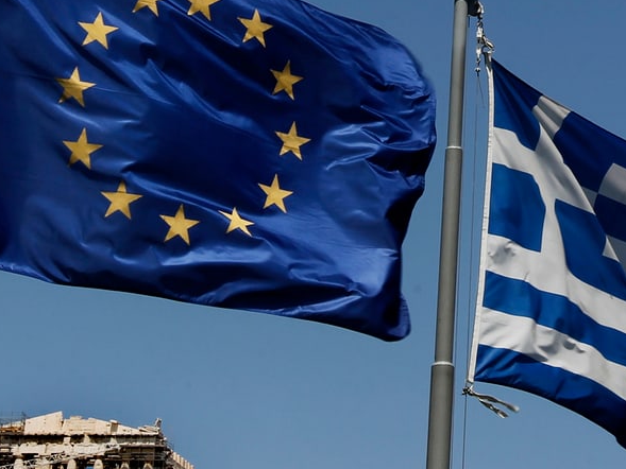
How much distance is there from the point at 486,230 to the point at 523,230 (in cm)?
41

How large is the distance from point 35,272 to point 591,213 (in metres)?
4.73

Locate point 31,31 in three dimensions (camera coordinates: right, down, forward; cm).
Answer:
(-194, -140, 1195)

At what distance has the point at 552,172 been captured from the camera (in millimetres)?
13591

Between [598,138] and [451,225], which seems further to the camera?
[598,138]

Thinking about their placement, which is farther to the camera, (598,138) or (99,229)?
(598,138)

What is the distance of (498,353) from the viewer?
12578 millimetres

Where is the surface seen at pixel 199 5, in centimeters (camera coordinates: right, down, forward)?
(-84, -170, 1290)

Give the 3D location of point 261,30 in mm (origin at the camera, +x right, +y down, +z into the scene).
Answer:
(-384, -1540, 13076)

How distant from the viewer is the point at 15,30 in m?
11.9

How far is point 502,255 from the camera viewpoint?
1297 centimetres

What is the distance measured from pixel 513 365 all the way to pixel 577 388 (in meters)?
0.75

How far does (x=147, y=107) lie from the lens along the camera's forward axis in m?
12.4

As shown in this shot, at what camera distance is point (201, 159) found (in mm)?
12487

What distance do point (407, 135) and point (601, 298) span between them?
2045 millimetres

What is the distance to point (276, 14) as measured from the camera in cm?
1318

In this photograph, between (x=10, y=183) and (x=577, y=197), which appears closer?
(x=10, y=183)

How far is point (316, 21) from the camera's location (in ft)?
43.6

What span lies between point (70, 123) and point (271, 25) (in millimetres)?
1970

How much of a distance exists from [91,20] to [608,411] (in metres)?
4.92

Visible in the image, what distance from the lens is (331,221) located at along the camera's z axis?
12782mm
